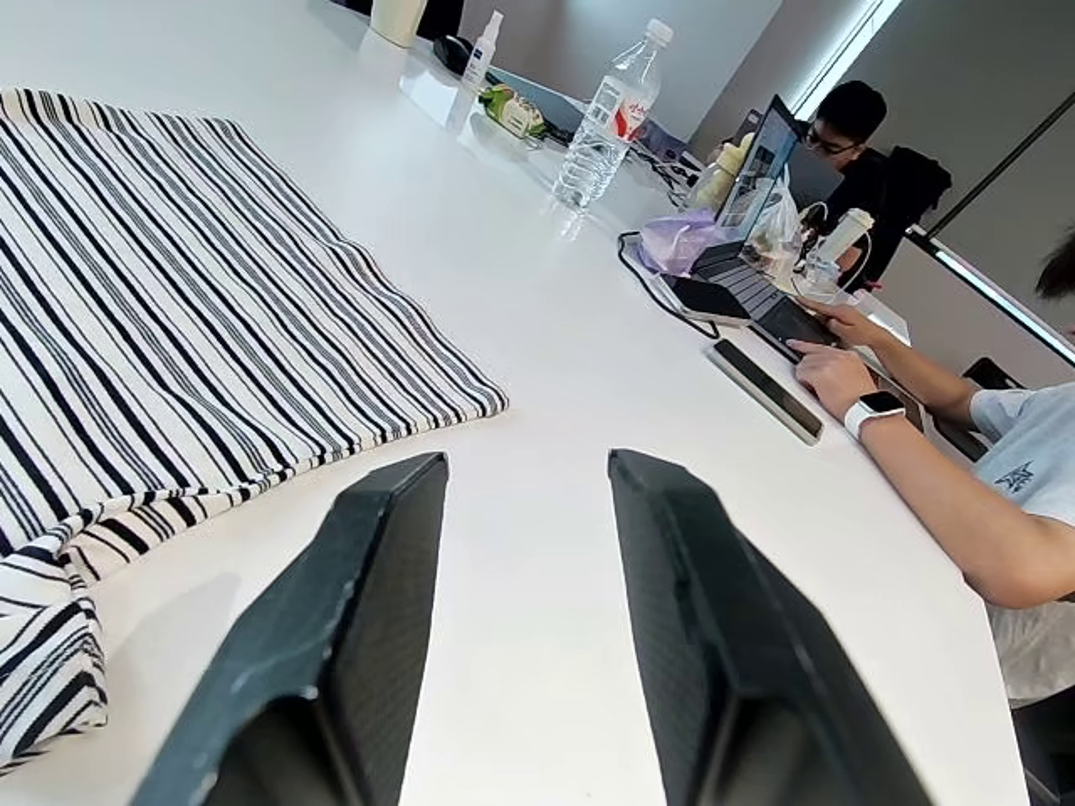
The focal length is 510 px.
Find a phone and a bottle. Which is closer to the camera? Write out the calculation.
Phone: pixel (751, 378), depth ≈ 53.7 cm
Bottle: pixel (629, 91), depth ≈ 61.4 cm
Comparison: 53.7 < 61.4
Closer: phone
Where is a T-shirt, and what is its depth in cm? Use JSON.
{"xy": [1028, 465], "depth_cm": 66.0}
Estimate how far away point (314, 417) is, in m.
0.247
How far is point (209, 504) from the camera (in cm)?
19.1
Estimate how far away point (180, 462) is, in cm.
19.8
